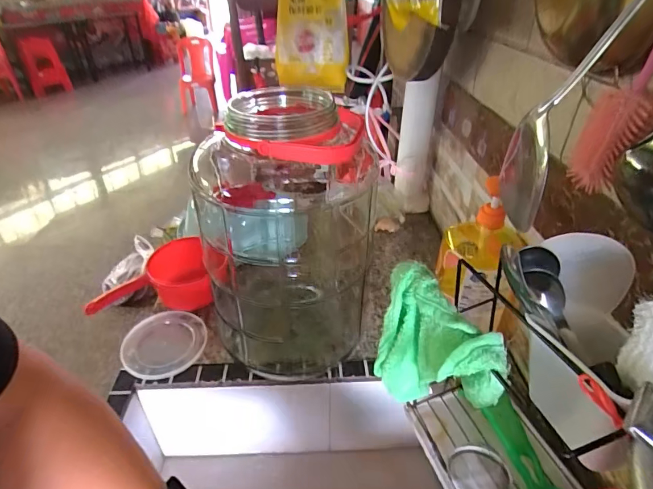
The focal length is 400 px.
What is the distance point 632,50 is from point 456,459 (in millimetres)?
445

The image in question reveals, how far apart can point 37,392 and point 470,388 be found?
341 mm

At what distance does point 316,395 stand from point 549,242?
445 millimetres

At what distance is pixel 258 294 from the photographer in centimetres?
73.3

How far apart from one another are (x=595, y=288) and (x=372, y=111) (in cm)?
93.2

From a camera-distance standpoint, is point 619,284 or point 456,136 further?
point 456,136

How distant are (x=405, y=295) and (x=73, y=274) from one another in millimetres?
2140

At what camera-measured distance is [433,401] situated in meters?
0.571

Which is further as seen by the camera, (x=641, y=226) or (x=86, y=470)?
(x=641, y=226)

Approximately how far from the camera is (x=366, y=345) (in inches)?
27.19

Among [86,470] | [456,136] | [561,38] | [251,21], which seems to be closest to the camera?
[86,470]

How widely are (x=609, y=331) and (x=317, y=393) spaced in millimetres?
421

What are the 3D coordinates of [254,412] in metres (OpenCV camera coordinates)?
(-0.118, 0.273, 0.668)

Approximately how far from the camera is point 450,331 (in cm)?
35.8

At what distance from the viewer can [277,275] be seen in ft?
2.420

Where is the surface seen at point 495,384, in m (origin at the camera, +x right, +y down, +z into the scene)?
(0.136, 0.113, 0.336)

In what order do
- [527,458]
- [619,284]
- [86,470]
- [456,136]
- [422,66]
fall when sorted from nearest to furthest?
[86,470]
[619,284]
[527,458]
[422,66]
[456,136]

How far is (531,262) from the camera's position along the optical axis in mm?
340

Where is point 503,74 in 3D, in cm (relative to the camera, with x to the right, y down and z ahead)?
(27.2, -26.3, 60.5)

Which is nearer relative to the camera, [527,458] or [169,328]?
[527,458]

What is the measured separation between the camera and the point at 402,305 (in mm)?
429

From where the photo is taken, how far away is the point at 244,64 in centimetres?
124.4

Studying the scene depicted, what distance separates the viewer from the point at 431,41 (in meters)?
0.613
